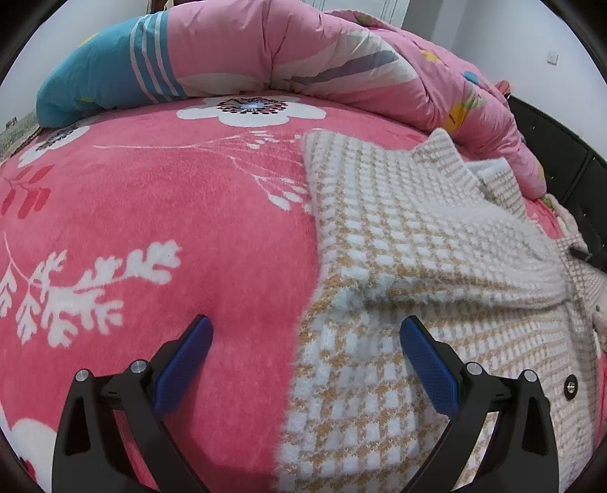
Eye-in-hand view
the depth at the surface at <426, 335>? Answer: 3.7 inches.
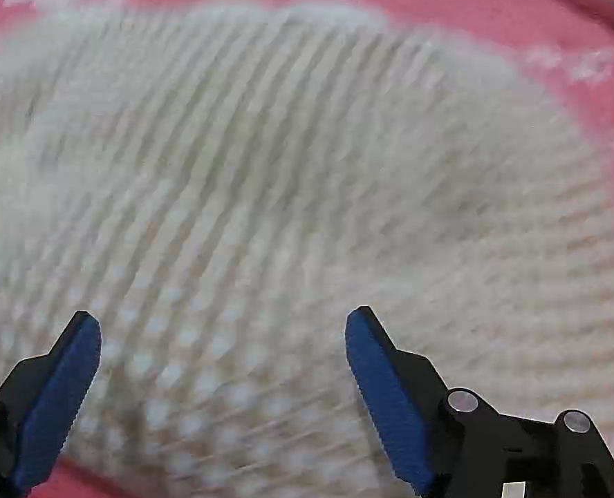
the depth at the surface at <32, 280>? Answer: 7.2 inches.
